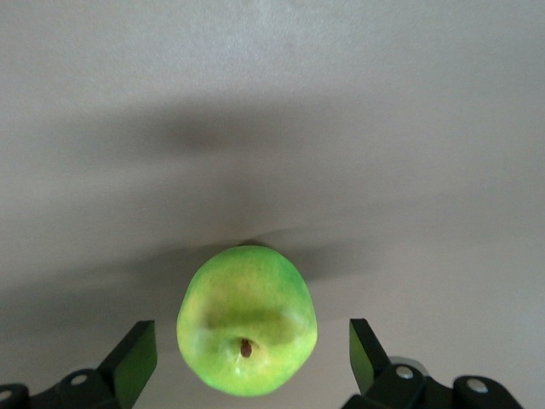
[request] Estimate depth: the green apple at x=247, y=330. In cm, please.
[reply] 17.1 cm
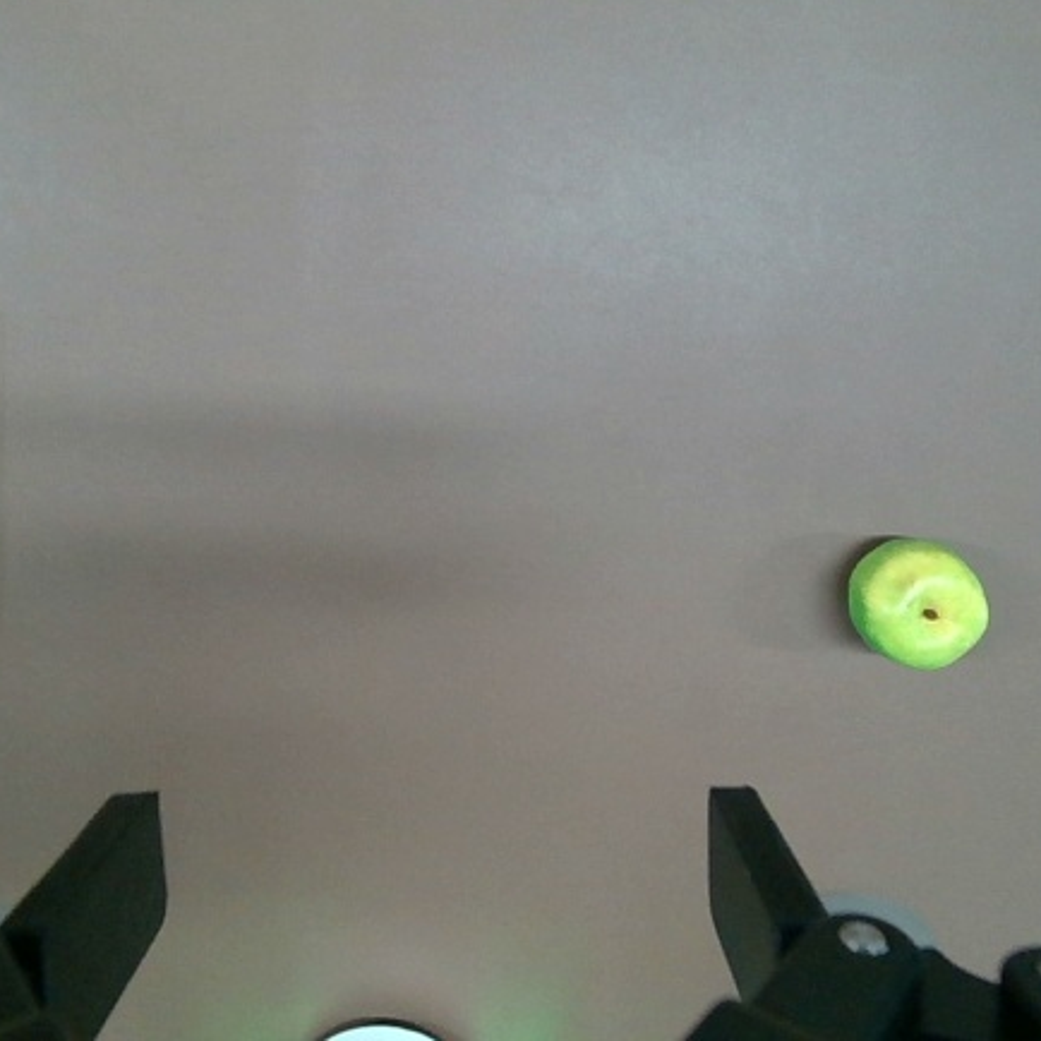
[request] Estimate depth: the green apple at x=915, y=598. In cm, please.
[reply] 56.6 cm
